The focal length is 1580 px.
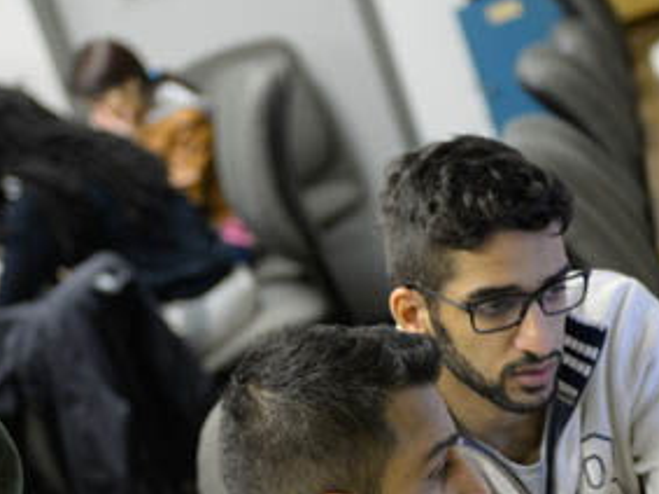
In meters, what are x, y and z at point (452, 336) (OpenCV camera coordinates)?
(0.12, 0.09, 1.59)

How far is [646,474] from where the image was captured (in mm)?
1637

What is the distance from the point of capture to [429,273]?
1.59 m

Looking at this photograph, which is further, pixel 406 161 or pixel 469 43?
pixel 469 43

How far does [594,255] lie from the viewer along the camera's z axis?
2088 mm

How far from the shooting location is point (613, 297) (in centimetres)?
162

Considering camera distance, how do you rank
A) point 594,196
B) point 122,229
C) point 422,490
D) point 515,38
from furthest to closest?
point 515,38
point 122,229
point 594,196
point 422,490

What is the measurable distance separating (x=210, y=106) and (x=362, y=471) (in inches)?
153

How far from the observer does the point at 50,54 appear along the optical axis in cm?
532

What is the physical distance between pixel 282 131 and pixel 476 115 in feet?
4.32

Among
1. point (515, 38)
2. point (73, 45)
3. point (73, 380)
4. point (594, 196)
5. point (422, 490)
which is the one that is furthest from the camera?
point (73, 45)

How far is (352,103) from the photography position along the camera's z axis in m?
5.39

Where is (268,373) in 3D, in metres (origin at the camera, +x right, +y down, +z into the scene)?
(-0.05, 0.10, 1.25)

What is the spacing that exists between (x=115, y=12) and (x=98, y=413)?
276 cm

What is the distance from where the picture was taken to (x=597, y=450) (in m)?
1.61

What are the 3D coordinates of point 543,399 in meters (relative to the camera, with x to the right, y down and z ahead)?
(0.21, 0.15, 1.57)

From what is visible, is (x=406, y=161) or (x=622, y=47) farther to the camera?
(x=622, y=47)

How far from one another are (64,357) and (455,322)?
1.51 metres

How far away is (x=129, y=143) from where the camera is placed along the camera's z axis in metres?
3.81

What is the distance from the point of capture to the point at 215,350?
12.9 feet

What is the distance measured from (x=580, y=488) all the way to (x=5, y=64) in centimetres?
398

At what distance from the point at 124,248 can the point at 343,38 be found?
5.71 feet
